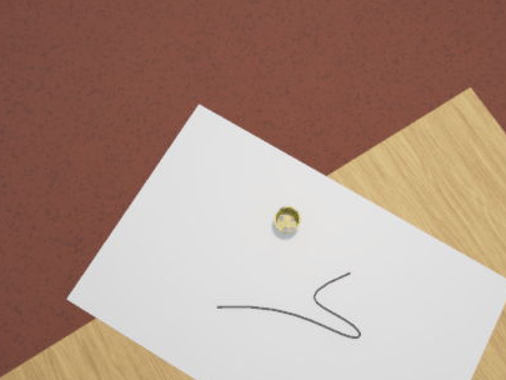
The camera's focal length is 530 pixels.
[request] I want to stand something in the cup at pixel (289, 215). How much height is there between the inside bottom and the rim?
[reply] 3.9 centimetres
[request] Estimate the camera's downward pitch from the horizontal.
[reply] 77 deg
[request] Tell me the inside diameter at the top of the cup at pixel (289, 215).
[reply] 4.0 centimetres
